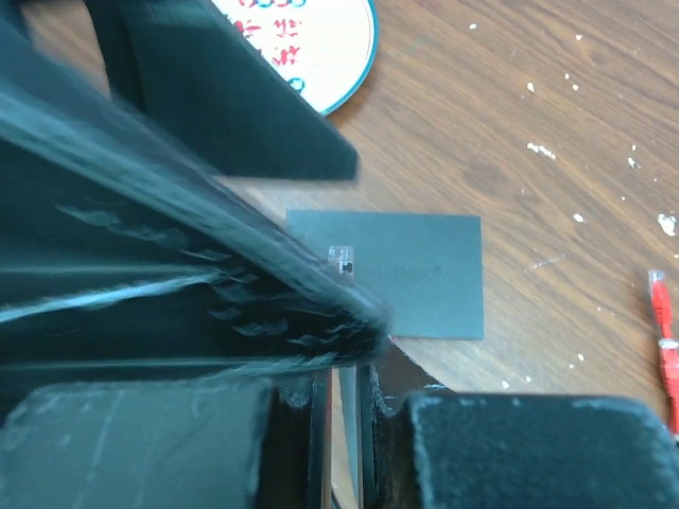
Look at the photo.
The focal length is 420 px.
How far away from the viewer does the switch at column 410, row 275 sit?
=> about 0.331 meters
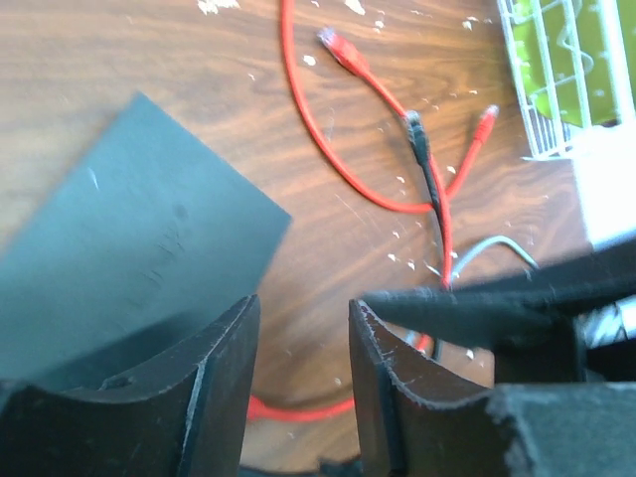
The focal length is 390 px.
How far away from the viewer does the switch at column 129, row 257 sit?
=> about 0.165 meters
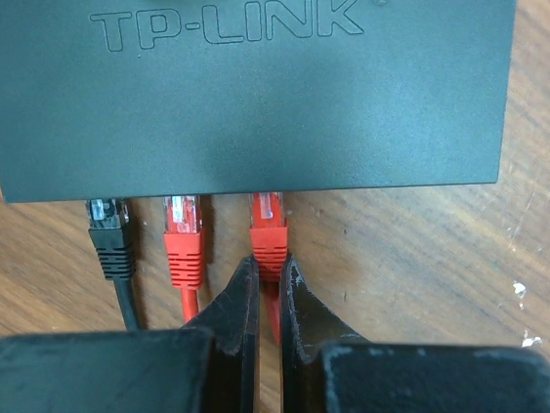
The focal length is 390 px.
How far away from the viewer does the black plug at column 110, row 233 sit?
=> about 0.139 meters
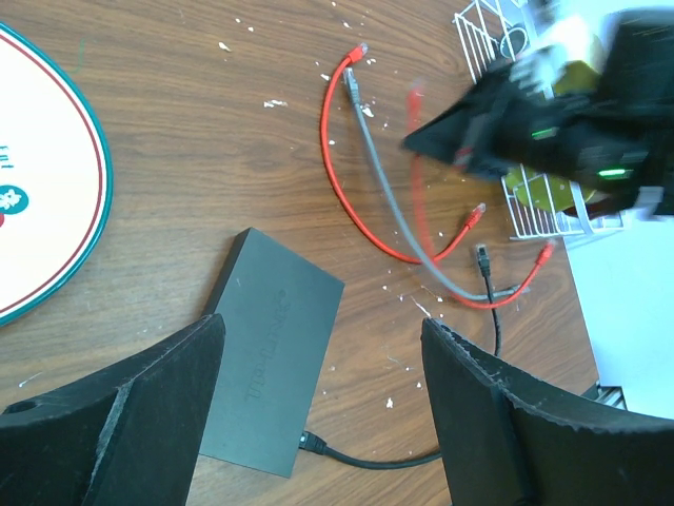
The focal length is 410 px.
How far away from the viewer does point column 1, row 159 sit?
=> about 0.237 meters
